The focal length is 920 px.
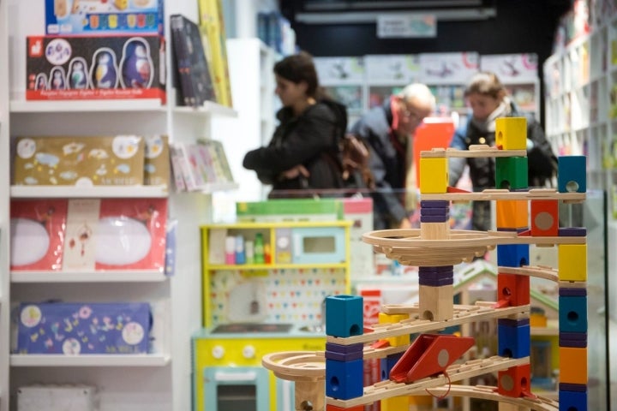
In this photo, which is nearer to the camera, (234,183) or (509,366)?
(509,366)

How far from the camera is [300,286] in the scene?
4.39 m

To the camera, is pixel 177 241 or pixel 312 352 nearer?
pixel 312 352

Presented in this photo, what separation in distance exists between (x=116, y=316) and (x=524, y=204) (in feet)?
5.53

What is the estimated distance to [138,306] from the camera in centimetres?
367

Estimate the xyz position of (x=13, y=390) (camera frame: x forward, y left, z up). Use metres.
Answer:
(3.82, 1.23, -0.77)

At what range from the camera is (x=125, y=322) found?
367cm

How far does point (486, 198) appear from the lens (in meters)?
2.52

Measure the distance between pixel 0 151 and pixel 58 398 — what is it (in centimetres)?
103

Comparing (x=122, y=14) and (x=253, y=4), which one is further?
(x=253, y=4)

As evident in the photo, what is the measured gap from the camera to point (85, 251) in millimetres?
3695

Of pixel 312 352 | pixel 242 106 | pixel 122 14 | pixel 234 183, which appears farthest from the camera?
pixel 242 106

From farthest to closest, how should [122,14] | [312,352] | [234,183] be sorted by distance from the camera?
[234,183], [122,14], [312,352]

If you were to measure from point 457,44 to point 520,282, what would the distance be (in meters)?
9.30

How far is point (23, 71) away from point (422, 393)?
2130 mm

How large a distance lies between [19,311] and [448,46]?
904cm

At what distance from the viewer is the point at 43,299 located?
387 centimetres

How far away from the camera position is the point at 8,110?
366 cm

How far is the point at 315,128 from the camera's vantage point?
474cm

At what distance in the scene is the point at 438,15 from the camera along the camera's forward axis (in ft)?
38.4

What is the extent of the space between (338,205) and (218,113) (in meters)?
0.74

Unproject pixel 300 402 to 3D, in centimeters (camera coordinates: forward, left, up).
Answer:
(264, 2, -56)

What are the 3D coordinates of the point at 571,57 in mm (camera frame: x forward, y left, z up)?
(10258, -2930, 1649)
